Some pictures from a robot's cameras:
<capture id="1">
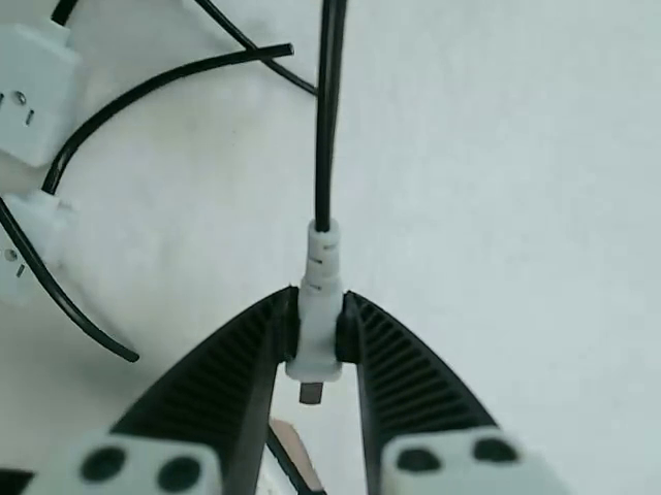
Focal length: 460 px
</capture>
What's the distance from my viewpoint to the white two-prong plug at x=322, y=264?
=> About 120 millimeters from the camera.
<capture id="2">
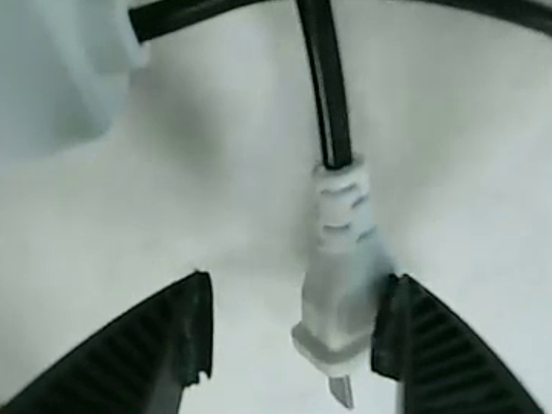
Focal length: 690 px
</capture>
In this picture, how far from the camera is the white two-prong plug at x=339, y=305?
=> I'd say 135 millimeters.
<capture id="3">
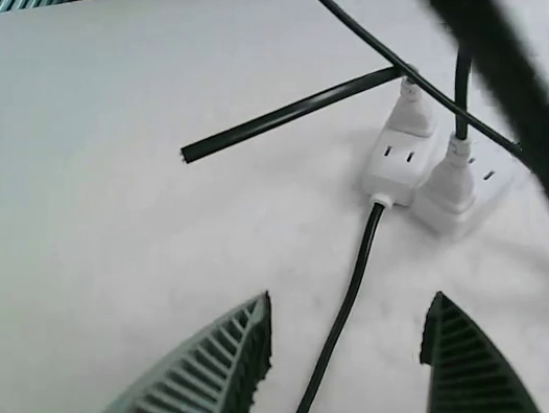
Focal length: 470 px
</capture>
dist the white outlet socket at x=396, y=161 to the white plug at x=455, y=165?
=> Roughly 45 millimeters in a straight line.
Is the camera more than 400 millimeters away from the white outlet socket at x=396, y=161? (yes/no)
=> no
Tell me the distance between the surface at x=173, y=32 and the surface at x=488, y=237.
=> Just about 293 millimeters.
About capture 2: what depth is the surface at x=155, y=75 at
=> 121 millimeters, roughly.
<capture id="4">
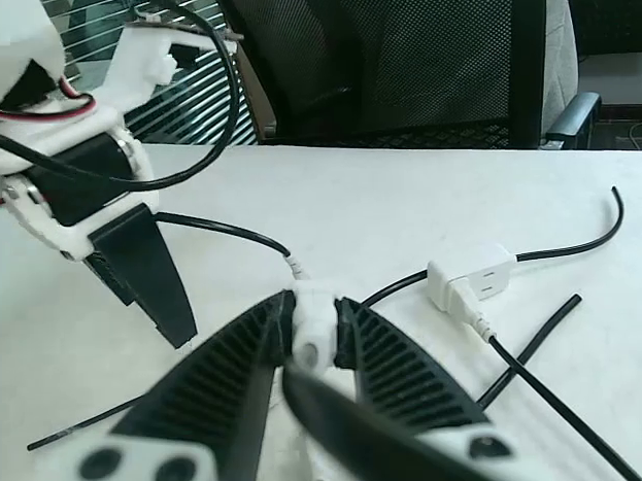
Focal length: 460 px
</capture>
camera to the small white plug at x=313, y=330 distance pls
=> Roughly 118 millimeters.
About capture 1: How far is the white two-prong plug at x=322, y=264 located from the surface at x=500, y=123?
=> I get 122 millimeters.
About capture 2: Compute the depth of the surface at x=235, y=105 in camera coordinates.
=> I'd say 121 millimeters.
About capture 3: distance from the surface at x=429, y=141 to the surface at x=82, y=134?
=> About 231 millimeters.
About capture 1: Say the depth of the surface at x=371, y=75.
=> Around 191 millimeters.
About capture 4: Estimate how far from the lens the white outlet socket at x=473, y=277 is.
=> Its depth is about 273 millimeters.
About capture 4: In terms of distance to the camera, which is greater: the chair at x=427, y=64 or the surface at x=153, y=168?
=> Farther: the chair at x=427, y=64
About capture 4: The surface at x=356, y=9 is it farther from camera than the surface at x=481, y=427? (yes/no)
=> yes
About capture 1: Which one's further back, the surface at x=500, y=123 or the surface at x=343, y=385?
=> The surface at x=343, y=385 is more distant.
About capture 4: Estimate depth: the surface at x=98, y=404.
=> About 270 millimeters from the camera.
